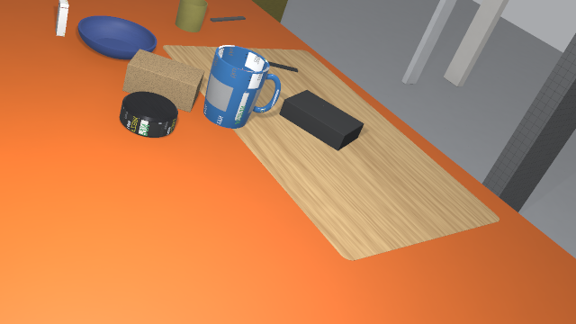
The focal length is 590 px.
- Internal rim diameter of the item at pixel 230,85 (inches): 3
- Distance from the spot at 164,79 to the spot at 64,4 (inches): 10
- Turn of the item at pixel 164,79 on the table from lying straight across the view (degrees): 4
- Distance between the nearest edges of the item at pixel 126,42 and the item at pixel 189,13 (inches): 6
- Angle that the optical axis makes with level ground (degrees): 31
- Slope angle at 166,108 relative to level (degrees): 0
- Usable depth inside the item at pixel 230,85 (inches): 4
